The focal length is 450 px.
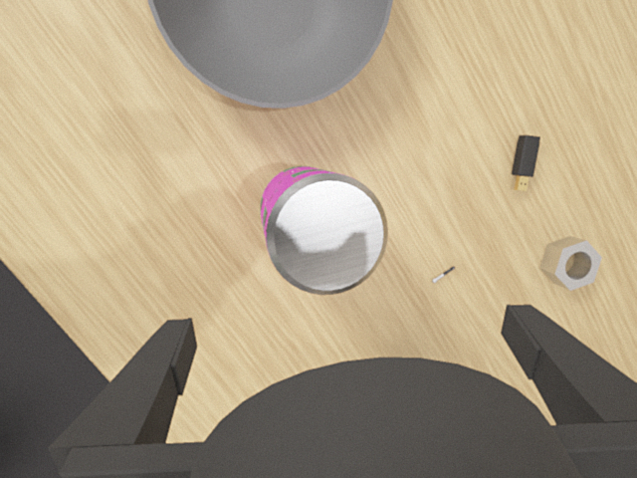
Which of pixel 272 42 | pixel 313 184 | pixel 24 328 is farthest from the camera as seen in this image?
pixel 24 328

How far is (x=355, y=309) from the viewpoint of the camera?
37.5cm

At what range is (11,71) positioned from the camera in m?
0.304

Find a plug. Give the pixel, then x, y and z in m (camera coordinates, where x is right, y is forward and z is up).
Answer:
[525,160], at (0.166, 0.361, 0.063)

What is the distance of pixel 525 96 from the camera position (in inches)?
14.29

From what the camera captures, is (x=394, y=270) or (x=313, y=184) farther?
(x=394, y=270)

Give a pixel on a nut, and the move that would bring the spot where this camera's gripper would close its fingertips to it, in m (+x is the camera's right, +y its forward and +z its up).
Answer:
[579, 267], offset (0.219, 0.264, 0.000)

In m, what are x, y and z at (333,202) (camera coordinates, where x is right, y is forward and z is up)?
(0.008, 0.231, 0.019)

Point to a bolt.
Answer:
(442, 275)

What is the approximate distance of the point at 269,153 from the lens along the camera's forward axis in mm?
340

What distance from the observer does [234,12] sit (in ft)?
1.032

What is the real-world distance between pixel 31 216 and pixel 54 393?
904 mm

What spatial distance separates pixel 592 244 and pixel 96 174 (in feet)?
1.363

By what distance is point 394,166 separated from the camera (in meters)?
0.357

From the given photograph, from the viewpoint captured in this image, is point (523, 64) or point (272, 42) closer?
point (272, 42)

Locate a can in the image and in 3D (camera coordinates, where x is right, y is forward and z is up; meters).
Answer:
(322,229), at (0.002, 0.233, 0.005)

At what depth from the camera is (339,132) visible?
346 mm

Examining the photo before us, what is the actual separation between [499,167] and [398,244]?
0.344ft

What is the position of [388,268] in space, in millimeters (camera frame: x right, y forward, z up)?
(58, 373, -24)

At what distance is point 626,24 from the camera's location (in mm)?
365

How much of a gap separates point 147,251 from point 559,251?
334 millimetres
